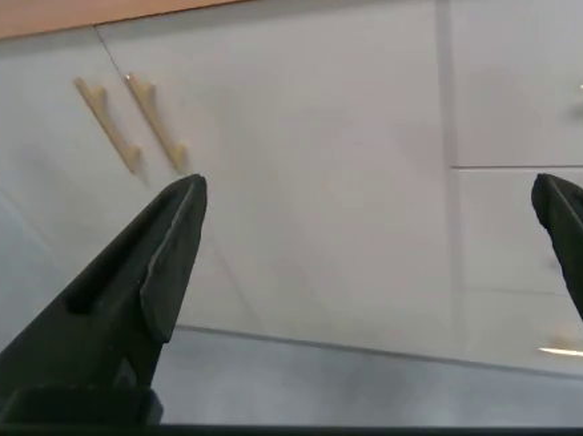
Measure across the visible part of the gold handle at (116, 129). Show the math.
Actual size ≈ 11.9 cm
Endpoints: (90, 88), (138, 163)
Size in pixels = sqrt((138 - 90)^2 + (163 - 88)^2) = 89 px
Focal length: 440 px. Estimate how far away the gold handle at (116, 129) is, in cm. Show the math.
Distance from the camera = focal length * actual size / size in pixels = 440 * 11.9 / 89 = 58.8 cm
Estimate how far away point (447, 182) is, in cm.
52.5
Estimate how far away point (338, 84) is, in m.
0.474
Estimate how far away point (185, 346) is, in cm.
101.0
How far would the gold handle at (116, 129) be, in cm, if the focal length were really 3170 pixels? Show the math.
Distance from the camera = focal length * actual size / size in pixels = 3170 * 11.9 / 89 = 423.9 cm
